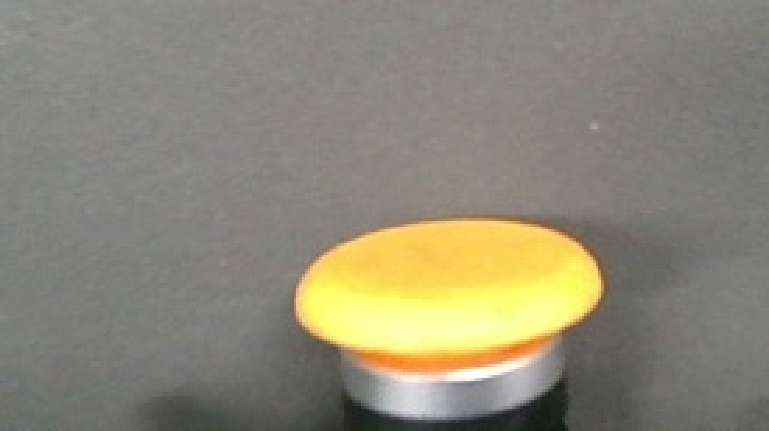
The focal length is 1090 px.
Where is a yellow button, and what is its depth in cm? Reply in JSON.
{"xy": [448, 292], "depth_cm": 13.5}
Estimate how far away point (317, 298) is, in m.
0.14
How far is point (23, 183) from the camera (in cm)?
16.3
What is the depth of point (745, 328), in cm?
16.1
